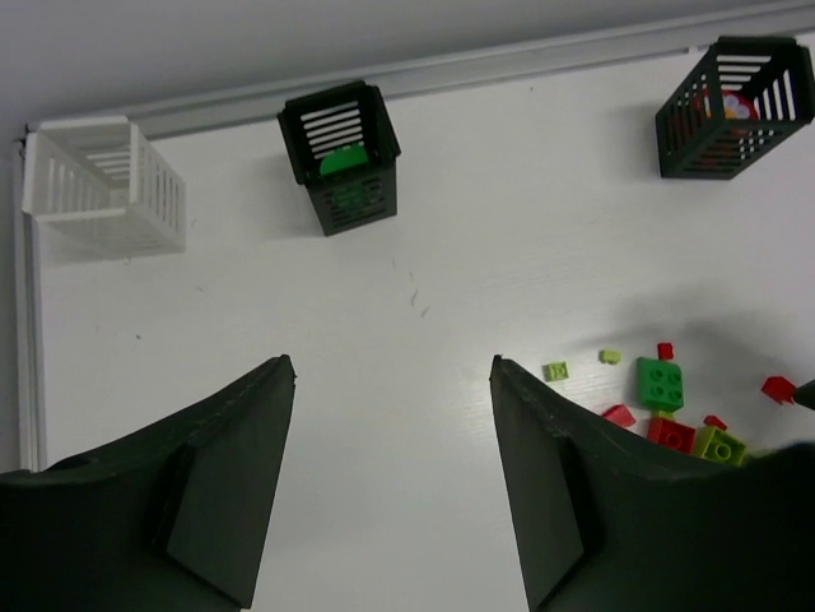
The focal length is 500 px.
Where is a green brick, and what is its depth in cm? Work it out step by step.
Pixel: (660, 392)
Endpoints: (660, 361), (660, 409)
Size in pixels = 409 - 361 = 48 px
Real size: about 4.3 cm
Depth = focal length * real size / size in pixels = 500 * 4.3 / 48 = 44.8 cm
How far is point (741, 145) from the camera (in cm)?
44.6
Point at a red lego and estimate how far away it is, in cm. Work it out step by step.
Pixel: (671, 434)
Endpoints: (650, 426), (693, 442)
Size in pixels = sqrt((693 - 650)^2 + (442 - 426)^2) = 46 px
Real size: about 3.8 cm
Depth = focal length * real size / size in pixels = 500 * 3.8 / 46 = 41.3 cm
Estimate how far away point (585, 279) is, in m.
0.48
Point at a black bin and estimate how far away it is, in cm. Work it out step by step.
Pixel: (745, 98)
Endpoints: (735, 37), (735, 175)
Size in pixels = 175 - 37 = 138 px
Real size: about 12.7 cm
Depth = focal length * real size / size in pixels = 500 * 12.7 / 138 = 46.0 cm
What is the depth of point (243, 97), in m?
0.54
